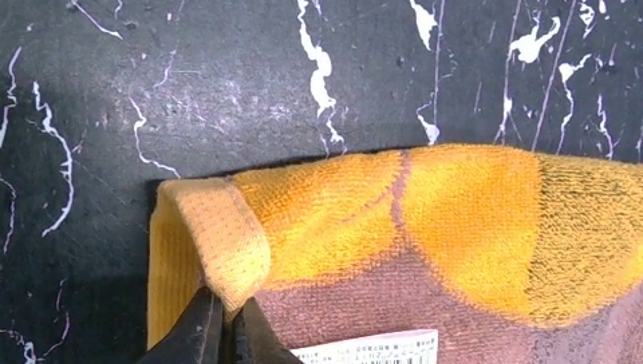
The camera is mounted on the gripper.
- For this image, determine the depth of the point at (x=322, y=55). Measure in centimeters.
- about 17.8cm
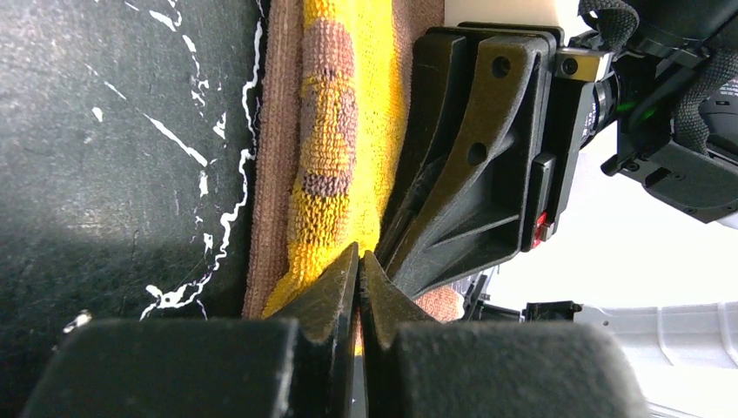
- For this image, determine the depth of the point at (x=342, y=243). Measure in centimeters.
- about 11.8cm
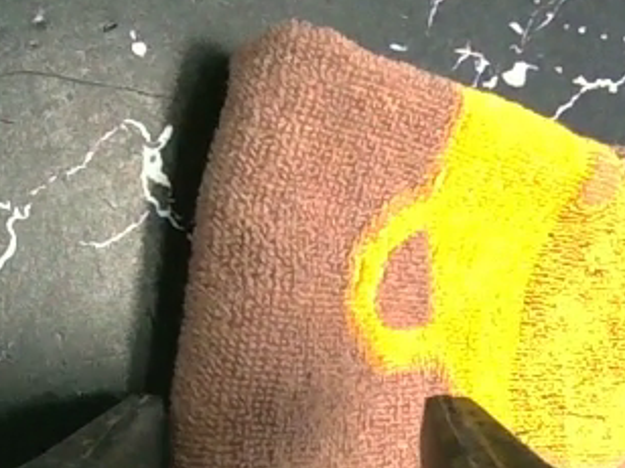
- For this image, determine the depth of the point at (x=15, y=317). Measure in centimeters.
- about 13.8cm
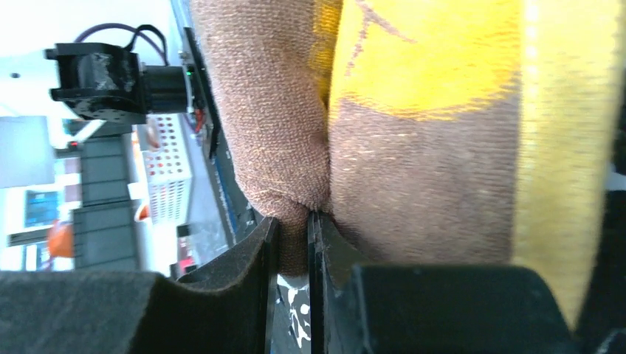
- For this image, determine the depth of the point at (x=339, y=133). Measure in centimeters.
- about 11.6cm
